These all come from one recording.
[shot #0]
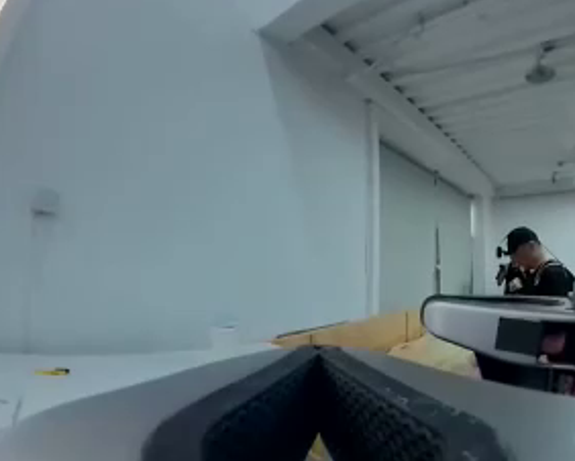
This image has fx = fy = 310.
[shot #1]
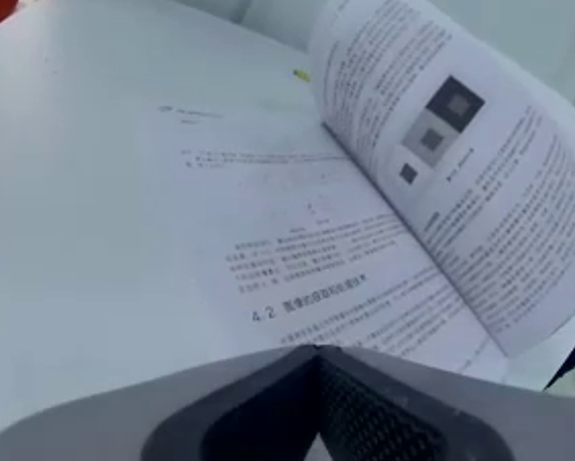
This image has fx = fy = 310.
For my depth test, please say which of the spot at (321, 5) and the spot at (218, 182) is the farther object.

The spot at (321, 5)

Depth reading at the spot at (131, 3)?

0.32 metres

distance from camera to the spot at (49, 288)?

0.11 metres

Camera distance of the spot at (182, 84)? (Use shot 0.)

1.24 metres

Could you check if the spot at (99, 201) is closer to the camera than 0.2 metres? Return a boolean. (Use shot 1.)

True

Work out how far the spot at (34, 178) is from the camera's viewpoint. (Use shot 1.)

0.13 metres

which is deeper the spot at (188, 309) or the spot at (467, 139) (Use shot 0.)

The spot at (467, 139)

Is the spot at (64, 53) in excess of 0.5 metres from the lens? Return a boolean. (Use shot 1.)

False

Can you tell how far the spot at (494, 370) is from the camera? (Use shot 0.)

0.17 metres

